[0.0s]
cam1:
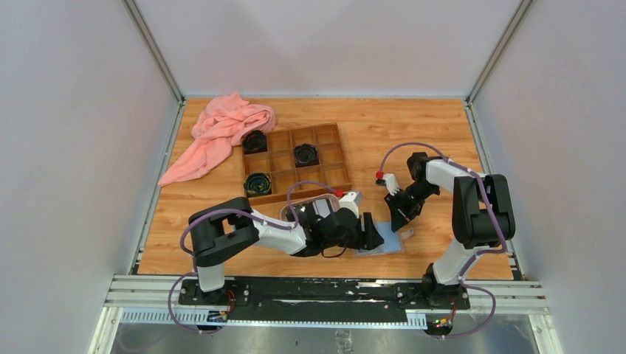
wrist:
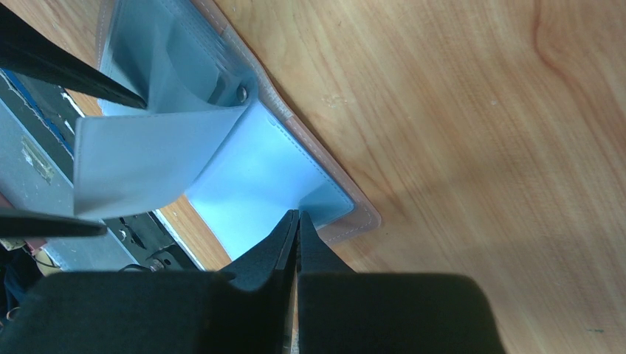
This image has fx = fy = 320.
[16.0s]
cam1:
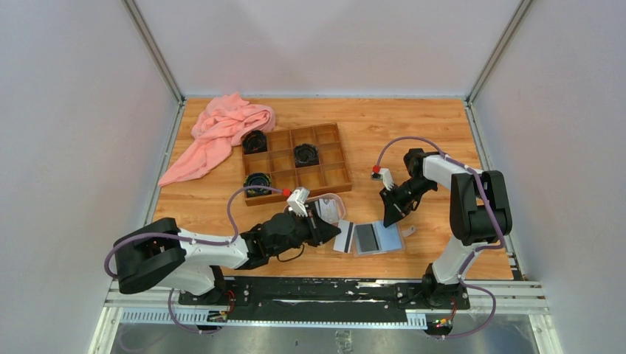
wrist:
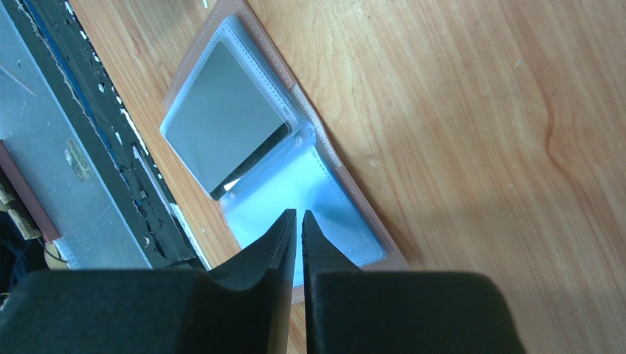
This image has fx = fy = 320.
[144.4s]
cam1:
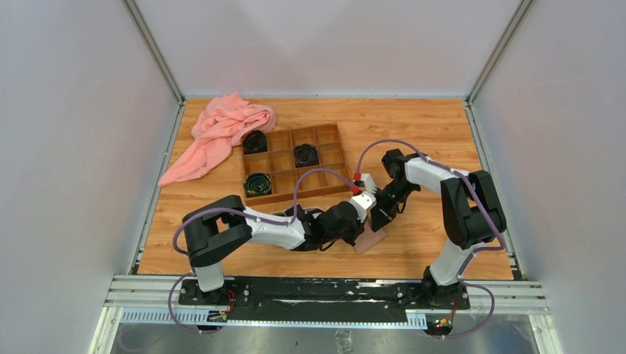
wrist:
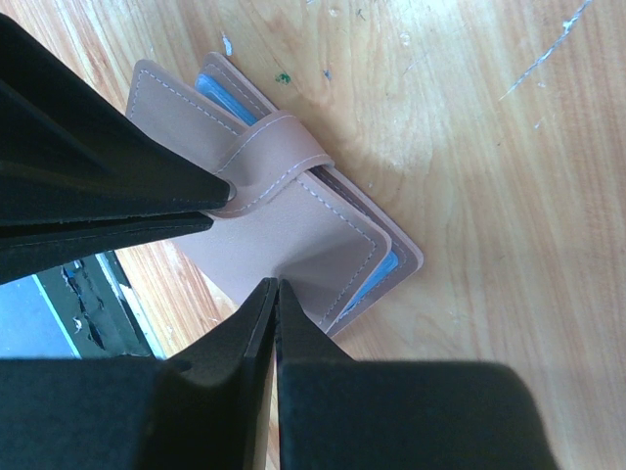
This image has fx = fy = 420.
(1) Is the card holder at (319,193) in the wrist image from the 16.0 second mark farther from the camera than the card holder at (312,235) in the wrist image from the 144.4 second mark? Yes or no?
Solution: yes
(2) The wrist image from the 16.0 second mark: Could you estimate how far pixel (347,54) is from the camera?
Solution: 129 millimetres
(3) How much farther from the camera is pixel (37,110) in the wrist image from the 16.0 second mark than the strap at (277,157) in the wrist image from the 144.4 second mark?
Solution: 259 millimetres
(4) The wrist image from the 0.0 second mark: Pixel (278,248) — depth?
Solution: 95 millimetres
